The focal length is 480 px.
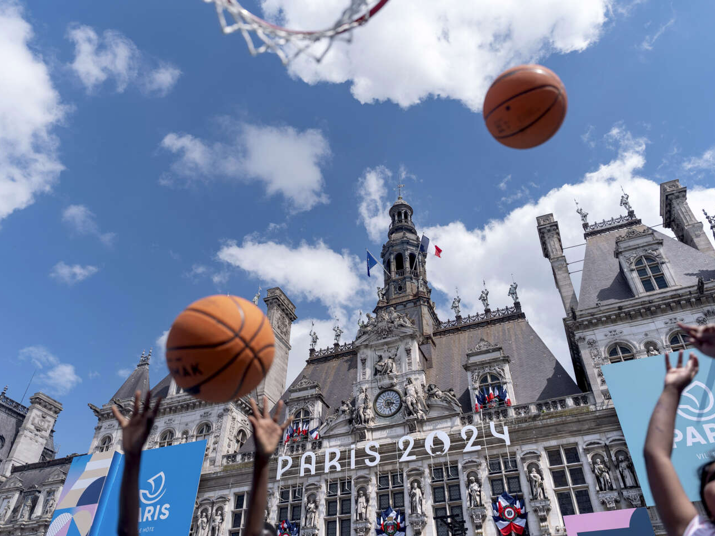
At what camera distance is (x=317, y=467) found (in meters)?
23.7

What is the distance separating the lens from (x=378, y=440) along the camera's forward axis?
76.9 feet

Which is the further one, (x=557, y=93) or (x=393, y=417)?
(x=393, y=417)

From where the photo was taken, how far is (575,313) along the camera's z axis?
909 inches

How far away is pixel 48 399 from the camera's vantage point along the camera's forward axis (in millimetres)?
43356

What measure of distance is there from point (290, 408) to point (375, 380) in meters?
5.78

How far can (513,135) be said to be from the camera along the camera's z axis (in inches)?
310

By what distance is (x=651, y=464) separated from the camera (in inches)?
130

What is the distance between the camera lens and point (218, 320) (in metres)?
5.54

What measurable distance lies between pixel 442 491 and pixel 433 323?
45.7 ft

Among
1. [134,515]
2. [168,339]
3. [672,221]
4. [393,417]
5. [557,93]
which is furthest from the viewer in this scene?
[672,221]

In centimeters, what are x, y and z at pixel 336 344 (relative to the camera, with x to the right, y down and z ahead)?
(-148, 544, 3396)

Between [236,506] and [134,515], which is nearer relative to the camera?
[134,515]

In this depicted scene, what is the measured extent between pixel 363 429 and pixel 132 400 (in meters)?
18.3

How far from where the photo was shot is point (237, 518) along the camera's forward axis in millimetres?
24416

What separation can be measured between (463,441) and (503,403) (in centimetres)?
275

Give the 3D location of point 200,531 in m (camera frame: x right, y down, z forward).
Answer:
(-7.83, 13.21, 24.15)

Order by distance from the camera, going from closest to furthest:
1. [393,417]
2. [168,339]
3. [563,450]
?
[168,339], [563,450], [393,417]

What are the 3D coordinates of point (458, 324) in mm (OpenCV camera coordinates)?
(6518, 3625, 30793)

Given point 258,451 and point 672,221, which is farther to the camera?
point 672,221

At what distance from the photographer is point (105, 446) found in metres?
30.5

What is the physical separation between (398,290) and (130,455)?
106 feet

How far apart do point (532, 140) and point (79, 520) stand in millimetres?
28790
